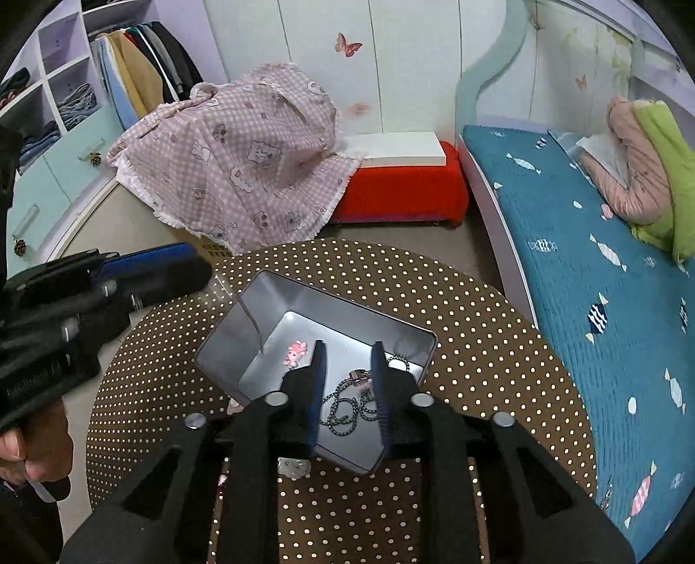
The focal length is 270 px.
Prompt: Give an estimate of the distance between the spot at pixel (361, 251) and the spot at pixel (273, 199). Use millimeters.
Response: 654mm

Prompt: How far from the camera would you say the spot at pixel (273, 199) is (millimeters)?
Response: 842mm

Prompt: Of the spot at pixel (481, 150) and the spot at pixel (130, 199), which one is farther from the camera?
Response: the spot at pixel (481, 150)

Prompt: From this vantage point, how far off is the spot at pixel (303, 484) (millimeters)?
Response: 160mm

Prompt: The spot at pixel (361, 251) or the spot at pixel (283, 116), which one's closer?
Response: the spot at pixel (361, 251)

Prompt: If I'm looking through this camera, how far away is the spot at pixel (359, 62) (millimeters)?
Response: 923mm

